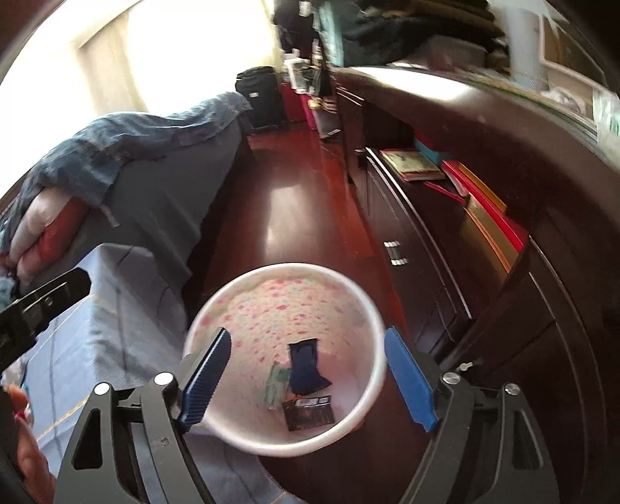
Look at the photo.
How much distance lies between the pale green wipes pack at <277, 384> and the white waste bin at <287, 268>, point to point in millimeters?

243 mm.

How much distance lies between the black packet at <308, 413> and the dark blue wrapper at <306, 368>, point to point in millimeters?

83 mm.

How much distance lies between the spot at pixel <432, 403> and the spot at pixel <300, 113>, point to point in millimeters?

2645 mm.

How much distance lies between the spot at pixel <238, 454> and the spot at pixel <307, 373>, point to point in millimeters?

198 mm.

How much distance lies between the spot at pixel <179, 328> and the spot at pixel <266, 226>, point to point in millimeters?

651 mm.

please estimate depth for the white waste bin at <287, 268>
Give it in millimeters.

294 mm.

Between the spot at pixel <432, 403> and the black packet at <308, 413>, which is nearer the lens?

The spot at pixel <432, 403>.

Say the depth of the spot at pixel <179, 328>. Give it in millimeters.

547 mm.

